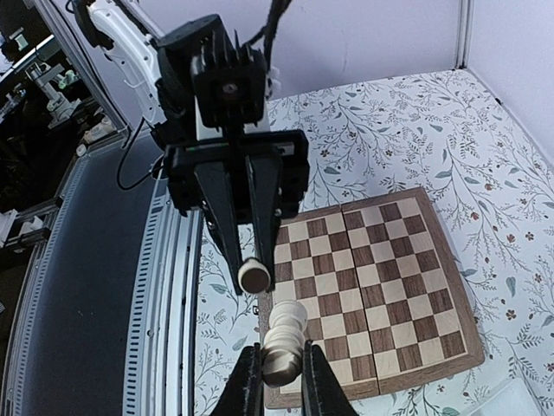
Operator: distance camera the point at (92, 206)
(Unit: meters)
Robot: 0.672 meters
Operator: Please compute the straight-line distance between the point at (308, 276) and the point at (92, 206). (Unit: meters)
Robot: 0.603 meters
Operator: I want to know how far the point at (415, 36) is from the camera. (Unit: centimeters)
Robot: 64.1 centimeters
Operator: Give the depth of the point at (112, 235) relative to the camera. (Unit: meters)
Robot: 0.589 meters
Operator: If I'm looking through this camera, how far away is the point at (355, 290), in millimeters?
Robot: 376 millimeters
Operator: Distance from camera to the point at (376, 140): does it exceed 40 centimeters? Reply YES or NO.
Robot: YES
